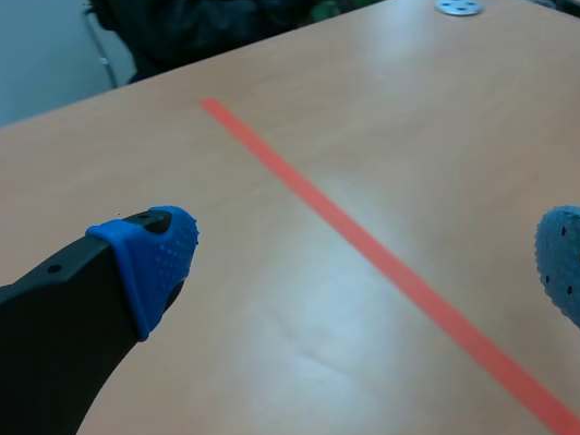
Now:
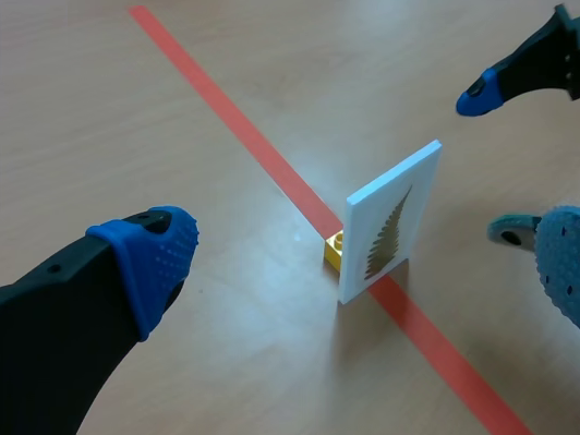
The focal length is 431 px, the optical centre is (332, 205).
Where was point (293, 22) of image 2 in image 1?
[350, 98]
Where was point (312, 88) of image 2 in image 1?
[379, 160]
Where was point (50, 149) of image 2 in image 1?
hidden
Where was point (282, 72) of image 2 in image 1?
[349, 147]
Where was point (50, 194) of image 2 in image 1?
hidden
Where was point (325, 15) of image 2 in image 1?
[377, 89]
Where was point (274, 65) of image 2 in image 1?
[339, 142]
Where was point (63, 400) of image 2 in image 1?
on the gripper
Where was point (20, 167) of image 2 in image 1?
hidden
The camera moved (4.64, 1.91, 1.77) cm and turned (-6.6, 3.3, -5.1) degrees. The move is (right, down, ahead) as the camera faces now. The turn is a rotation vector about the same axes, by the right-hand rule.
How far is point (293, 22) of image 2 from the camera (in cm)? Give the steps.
In image 1: (350, 98)
Lens distortion: small
Corrected for the turn = (350, 98) rotated by (6.6, -3.3, 5.1) degrees = (337, 45)
Disparity in x = 337 - 293 = 44 px
Pixels from centre = 337 - 332 = 5 px
Depth = (focal length × move right - pixels from centre × move ahead) / disparity = (431 × 4.64 - 5 × 1.77) / 44 = (1999.84 - 8.85) / 44 = 1990.99 / 44 = 45.2 cm
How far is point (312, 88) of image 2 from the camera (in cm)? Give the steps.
In image 1: (379, 160)
Lens distortion: small
Corrected for the turn = (379, 160) rotated by (6.6, -3.3, 5.1) degrees = (361, 113)
Disparity in x = 361 - 312 = 49 px
Pixels from centre = 361 - 332 = 29 px
Depth = (focal length × move right - pixels from centre × move ahead) / disparity = (431 × 4.64 - 29 × 1.77) / 49 = (1999.84 - 51.33) / 49 = 1948.51 / 49 = 39.8 cm
